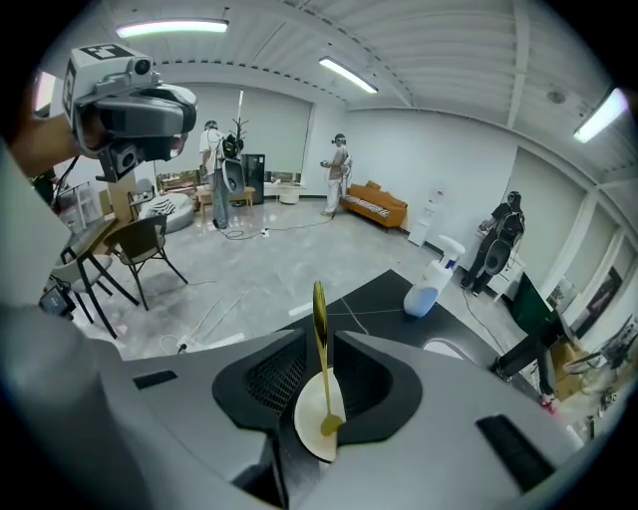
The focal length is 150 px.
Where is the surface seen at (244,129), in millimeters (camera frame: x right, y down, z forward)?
(-1580, -2651, 2424)

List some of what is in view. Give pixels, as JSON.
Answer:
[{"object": "thin yellow spoon", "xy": [317, 300]}, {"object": "white cup", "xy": [317, 423]}]

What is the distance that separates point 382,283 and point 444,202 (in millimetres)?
2863

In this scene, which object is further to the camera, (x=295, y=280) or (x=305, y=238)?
(x=305, y=238)

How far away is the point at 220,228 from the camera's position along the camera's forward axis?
1.936m

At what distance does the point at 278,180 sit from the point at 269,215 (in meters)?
1.401

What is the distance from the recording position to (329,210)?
300.4 cm

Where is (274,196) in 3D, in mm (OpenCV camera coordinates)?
(-1117, -1461, 3493)

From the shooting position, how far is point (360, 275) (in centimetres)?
158.1

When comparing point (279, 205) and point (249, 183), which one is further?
point (279, 205)

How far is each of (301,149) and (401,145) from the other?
2.355 metres

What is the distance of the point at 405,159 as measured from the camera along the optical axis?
2587 mm

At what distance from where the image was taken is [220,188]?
5.517 feet

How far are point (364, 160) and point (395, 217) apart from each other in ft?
5.528

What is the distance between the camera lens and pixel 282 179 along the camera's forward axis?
139.44 inches

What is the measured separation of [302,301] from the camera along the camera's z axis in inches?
46.18

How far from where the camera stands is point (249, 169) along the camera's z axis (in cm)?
253.4

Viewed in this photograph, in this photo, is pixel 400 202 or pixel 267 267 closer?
pixel 267 267
